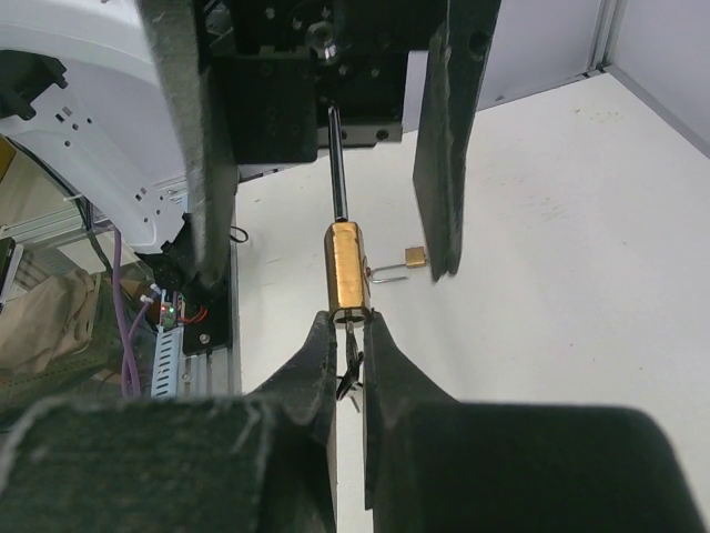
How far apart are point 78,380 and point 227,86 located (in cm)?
96.2

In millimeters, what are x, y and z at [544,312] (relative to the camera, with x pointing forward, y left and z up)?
(520, -227, -52)

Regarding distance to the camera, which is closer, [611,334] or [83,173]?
[83,173]

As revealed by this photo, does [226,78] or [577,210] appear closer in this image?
[226,78]

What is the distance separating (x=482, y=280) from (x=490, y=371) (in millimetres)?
126

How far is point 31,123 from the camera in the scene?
0.383 m

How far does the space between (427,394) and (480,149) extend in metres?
0.698

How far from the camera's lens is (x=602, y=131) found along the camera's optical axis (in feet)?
2.226

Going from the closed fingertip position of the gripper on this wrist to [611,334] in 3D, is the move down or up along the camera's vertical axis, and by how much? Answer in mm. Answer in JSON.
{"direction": "down", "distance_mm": 56}

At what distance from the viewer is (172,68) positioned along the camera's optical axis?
0.136 meters

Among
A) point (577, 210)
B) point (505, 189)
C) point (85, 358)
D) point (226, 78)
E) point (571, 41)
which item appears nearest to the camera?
point (226, 78)

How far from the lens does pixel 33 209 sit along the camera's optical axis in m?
2.295

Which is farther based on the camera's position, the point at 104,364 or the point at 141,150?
the point at 104,364

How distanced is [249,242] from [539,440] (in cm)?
69.0

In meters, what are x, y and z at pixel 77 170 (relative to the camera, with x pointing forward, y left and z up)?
(0.430, 0.281, 0.100)

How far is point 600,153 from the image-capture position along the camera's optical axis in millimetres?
651

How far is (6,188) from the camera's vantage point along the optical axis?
2481 mm

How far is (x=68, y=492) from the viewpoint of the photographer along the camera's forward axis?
0.099 ft

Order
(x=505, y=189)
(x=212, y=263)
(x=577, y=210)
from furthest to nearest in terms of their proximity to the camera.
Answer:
(x=505, y=189) > (x=577, y=210) > (x=212, y=263)

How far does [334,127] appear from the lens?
0.620 feet

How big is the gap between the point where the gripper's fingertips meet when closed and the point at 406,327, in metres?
0.407

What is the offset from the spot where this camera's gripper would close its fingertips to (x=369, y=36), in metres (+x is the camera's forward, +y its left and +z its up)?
(0.022, -0.007, 0.111)

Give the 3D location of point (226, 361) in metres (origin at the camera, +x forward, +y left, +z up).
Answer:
(0.576, 0.173, -0.123)

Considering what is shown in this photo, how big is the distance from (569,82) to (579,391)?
1.930 ft

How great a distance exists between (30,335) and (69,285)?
133 millimetres

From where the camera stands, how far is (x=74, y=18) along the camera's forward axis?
282 mm

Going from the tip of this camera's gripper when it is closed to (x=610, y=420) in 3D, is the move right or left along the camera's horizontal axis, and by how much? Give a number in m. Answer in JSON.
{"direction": "right", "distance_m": 0.021}
